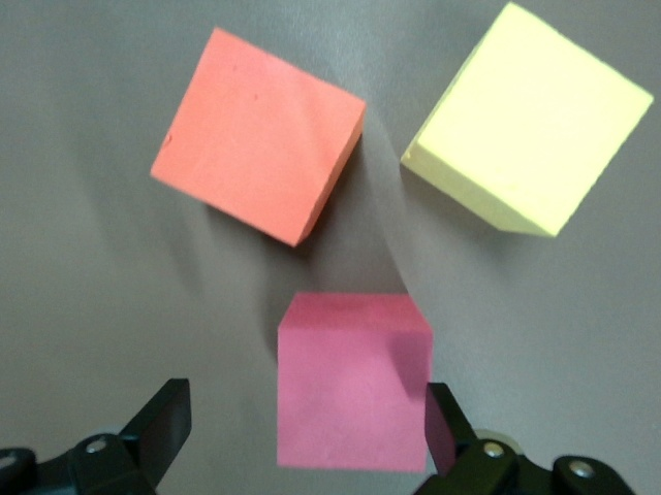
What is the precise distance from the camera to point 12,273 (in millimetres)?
218

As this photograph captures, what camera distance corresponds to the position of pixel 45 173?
0.211m

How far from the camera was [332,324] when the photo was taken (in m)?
0.162

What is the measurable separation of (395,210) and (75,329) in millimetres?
187

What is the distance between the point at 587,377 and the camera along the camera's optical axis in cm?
21.5

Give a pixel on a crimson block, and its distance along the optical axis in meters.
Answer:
(353,377), 0.157 meters

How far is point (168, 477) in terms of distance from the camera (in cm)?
23.0

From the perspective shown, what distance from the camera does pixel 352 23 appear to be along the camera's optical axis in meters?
0.197

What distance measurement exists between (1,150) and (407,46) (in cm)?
21.8

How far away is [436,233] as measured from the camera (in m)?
0.208

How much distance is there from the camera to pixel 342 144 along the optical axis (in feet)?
0.483

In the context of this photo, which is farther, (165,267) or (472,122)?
(165,267)

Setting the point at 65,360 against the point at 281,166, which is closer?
the point at 281,166

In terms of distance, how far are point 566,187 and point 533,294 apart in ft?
0.270

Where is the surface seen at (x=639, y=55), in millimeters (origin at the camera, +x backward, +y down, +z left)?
(-195, -97, -150)

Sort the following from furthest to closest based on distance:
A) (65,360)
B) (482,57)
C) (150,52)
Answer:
1. (65,360)
2. (150,52)
3. (482,57)

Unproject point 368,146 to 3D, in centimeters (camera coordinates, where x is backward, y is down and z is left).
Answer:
(-20.4, -5.4, -1.8)

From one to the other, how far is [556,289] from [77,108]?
268 millimetres
